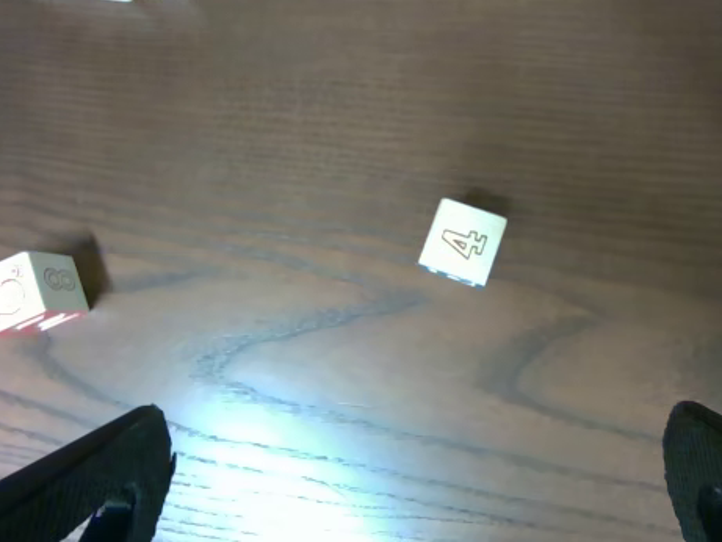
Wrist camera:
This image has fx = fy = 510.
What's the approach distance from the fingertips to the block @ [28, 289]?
The along-axis distance from the fingertips to the block @ [28, 289] works out to 13 cm.
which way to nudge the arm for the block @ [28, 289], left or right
Measured against the claw, the block @ [28, 289] lies left.
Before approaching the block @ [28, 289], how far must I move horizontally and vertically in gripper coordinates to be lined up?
In gripper coordinates, pointing the fingers straight at the block @ [28, 289] calls for a shift of 17 cm left and 4 cm down.
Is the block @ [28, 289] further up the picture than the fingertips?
Yes.
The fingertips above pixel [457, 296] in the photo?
No.
